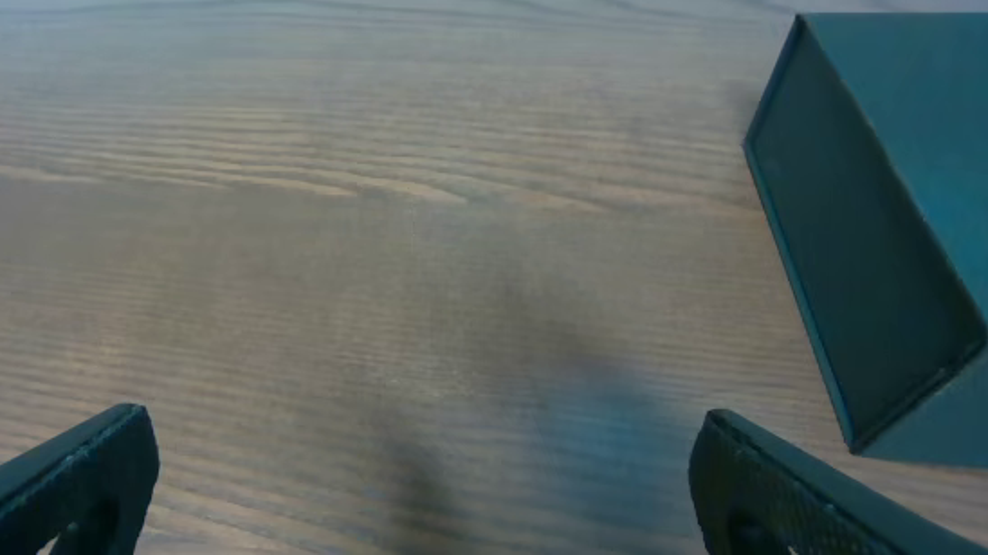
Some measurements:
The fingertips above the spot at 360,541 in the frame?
Yes.
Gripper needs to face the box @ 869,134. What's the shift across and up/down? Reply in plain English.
Roughly 170 mm to the right and 9 mm up.
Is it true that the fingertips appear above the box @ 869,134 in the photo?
No.
